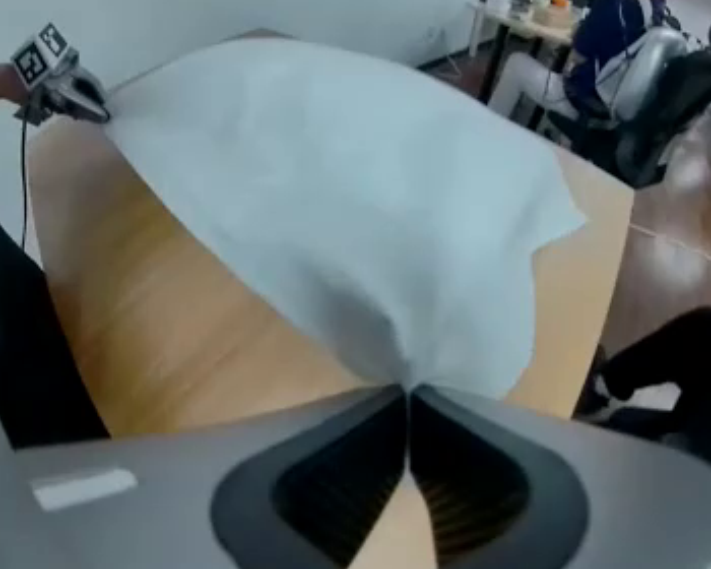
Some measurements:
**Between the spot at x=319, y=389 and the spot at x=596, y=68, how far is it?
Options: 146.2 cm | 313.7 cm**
146.2 cm

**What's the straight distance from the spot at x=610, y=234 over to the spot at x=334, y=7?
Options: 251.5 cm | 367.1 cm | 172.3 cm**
172.3 cm

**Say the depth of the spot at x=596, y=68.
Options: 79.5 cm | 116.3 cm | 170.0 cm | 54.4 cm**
79.5 cm

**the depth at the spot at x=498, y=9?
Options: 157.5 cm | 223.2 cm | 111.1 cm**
111.1 cm

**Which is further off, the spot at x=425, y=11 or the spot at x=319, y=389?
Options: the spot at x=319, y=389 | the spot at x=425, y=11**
the spot at x=425, y=11

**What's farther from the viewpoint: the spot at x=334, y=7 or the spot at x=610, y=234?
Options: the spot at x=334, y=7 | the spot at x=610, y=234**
the spot at x=334, y=7

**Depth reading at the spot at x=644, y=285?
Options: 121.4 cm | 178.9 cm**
121.4 cm

